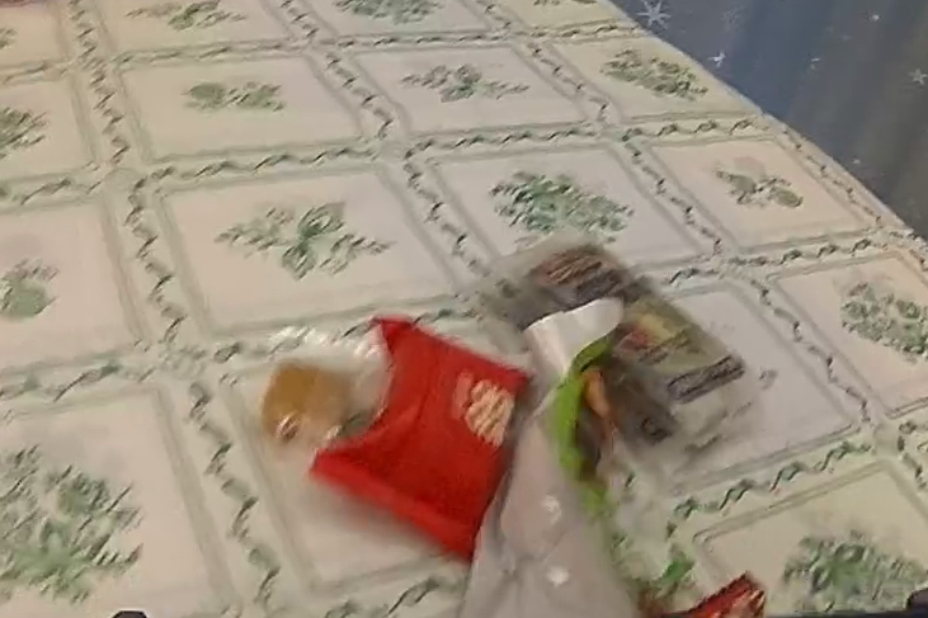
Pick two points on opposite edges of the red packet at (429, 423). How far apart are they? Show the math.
Actual span: about 4.7 cm
Endpoints: (390, 513), (463, 346)
Span in the image = sqrt((463 - 390)^2 + (513 - 346)^2) = 182 px
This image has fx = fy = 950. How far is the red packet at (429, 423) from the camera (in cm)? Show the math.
Depth = focal length * actual span / span in the image = 950 * 4.7 / 182 = 24.5 cm
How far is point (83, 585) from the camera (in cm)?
20.5
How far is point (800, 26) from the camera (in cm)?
89.4
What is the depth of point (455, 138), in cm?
36.1
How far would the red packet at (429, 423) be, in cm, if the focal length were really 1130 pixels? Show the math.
Depth = focal length * actual span / span in the image = 1130 * 4.7 / 182 = 29.2 cm
